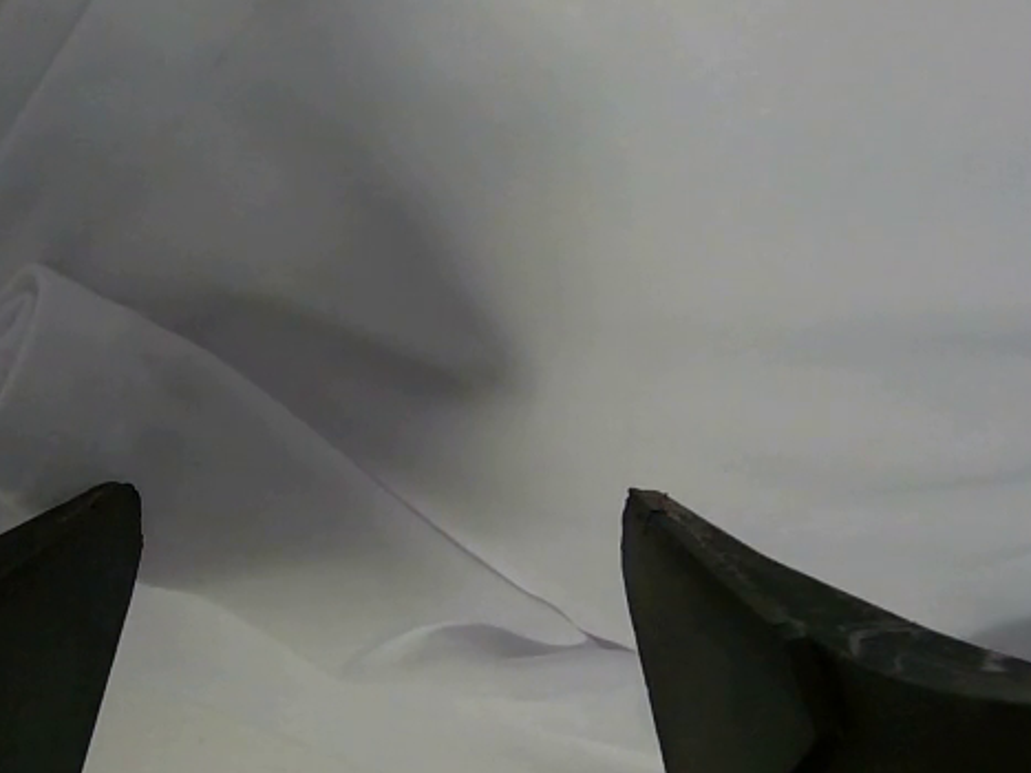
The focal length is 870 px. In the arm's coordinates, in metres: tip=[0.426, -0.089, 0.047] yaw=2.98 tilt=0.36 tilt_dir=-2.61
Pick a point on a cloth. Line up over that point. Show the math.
Cloth: pixel (391, 215)
Going straight down, the gripper lands at: (335, 394)
Error right in the image: about 0.012 m
Error up in the image: about 0.038 m
Image right, in the arm's axes = (cos(yaw), sin(yaw)) = (cos(2.98), sin(2.98)) = (-0.987, 0.161)
Image up, in the arm's axes = (-sin(yaw), cos(yaw)) = (-0.161, -0.987)
Move = error right * image right + error up * image up = 0.012 * (-0.987, 0.161) + 0.038 * (-0.161, -0.987) = (-0.018, -0.036) m
New position = tip + move = (0.426, -0.089) + (-0.018, -0.036) = (0.408, -0.125) m
Length of the move = sqrt((-0.018)^2 + (-0.036)^2) = 0.040 m
Lined up already (within 0.02 m)? 0.040 >= 0.02, so no
